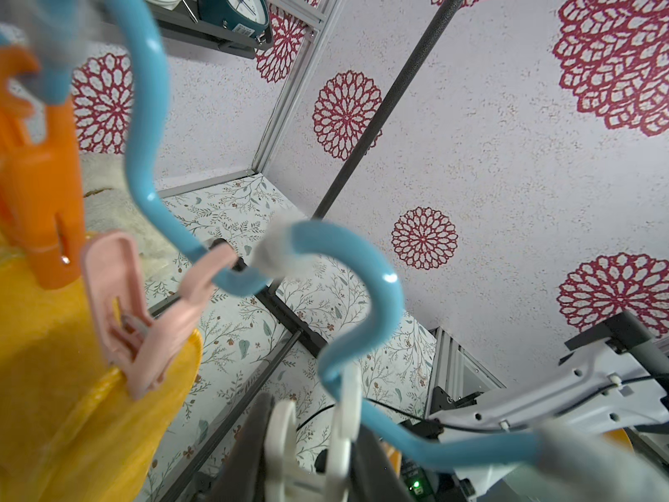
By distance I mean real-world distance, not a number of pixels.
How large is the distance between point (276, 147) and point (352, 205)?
0.31m

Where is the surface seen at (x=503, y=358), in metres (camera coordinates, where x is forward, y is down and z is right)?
(0.837, 0.285, 0.474)

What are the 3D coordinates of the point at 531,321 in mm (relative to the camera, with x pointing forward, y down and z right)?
(775, 172, 510)

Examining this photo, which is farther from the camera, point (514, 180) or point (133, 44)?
point (514, 180)

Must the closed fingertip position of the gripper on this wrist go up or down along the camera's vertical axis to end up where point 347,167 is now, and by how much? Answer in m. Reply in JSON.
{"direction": "up", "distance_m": 0.160}

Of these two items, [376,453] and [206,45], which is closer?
[376,453]

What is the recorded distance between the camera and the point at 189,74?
1.724ft

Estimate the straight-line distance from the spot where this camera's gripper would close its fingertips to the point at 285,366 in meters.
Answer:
0.45

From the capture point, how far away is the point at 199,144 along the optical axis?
665 mm

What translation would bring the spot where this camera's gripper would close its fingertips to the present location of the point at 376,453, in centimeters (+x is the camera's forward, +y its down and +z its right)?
(-2.5, -0.3, 1.8)

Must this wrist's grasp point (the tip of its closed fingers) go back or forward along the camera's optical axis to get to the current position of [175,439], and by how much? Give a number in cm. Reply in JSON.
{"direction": "forward", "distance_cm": 25.6}

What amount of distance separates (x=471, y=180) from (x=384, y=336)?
754 millimetres

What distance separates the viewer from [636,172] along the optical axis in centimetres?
60.1

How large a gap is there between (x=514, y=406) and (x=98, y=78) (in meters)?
0.71

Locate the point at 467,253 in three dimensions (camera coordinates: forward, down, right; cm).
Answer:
(78.7, 0.6, 35.4)

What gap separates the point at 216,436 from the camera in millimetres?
373

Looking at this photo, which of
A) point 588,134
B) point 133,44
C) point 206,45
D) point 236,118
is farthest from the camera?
point 236,118

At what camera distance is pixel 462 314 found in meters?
0.85

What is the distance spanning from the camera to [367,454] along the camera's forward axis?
70 millimetres

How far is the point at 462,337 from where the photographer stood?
34.25 inches

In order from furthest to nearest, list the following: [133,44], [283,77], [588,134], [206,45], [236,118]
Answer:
[283,77] > [236,118] > [588,134] > [206,45] > [133,44]

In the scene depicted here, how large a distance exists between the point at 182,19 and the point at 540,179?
73.8 cm

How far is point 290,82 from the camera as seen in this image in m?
0.81

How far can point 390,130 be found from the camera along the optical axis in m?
0.77

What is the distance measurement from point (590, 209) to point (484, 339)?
0.40 m

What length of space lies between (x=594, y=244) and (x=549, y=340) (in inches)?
9.94

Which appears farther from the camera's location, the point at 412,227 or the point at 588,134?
the point at 412,227
